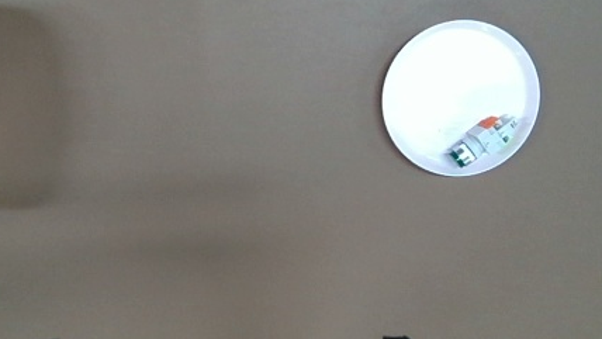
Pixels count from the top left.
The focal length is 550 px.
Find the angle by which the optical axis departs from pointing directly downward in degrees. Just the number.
10

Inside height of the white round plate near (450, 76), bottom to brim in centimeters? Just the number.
1.0

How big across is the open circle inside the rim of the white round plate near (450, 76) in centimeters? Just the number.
17.3

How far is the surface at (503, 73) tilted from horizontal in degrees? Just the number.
1

